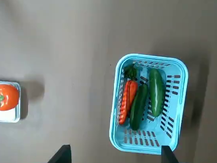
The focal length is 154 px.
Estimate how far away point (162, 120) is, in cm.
55.3
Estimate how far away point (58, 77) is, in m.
0.563
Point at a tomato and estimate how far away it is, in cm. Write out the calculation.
Location: (7, 97)
Edges: (8, 84), (8, 109)
Size in pixels = 109 - 84 = 25 px
Actual size: about 8.0 cm
Depth = focal length * actual size / size in pixels = 154 * 8.0 / 25 = 49.3 cm
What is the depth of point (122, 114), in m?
0.556
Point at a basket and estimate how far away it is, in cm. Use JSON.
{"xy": [149, 102], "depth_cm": 57.8}
